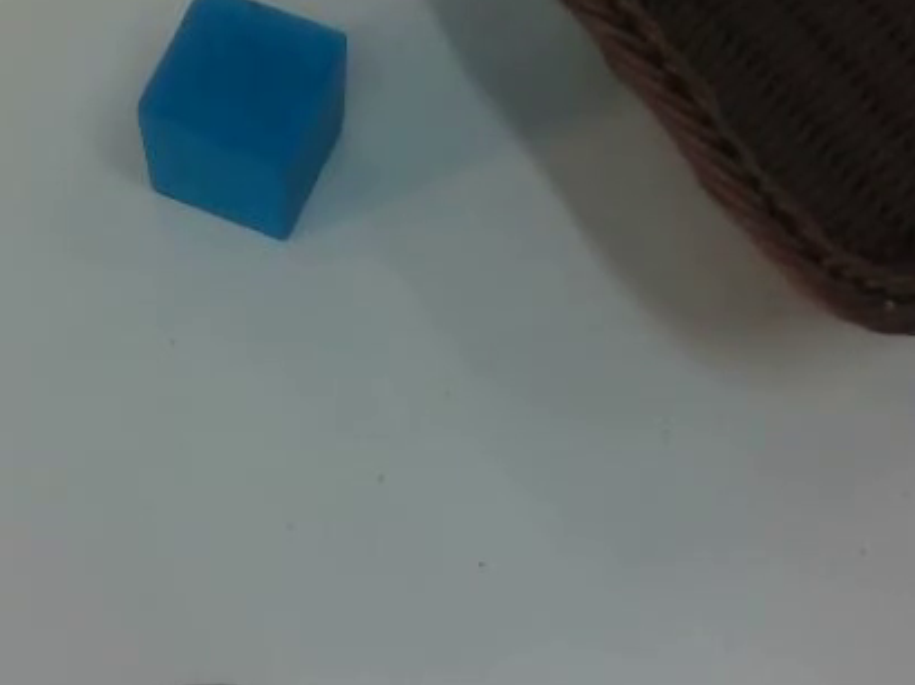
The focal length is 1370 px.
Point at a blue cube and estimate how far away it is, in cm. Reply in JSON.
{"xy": [242, 110], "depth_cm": 41.0}
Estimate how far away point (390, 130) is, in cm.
46.4
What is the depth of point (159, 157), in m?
0.431
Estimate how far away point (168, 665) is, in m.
0.397
